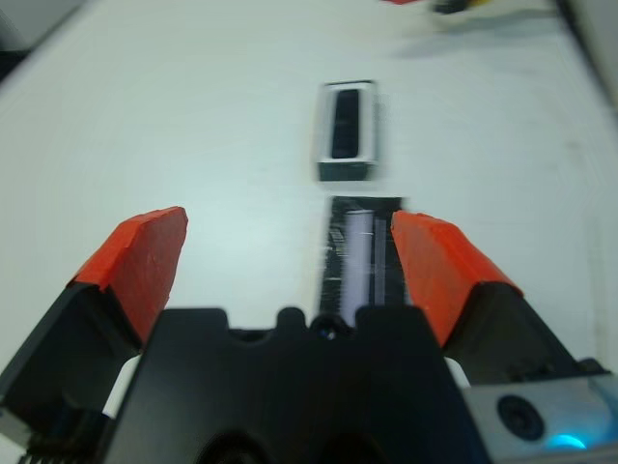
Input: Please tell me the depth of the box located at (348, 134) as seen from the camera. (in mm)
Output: 245
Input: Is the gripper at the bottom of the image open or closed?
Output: The gripper is open.
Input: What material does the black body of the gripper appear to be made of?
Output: Plastic or painted metal
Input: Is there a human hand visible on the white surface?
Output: No, there is no human hand visible on the white surface.
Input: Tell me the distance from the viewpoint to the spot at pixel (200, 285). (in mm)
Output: 220
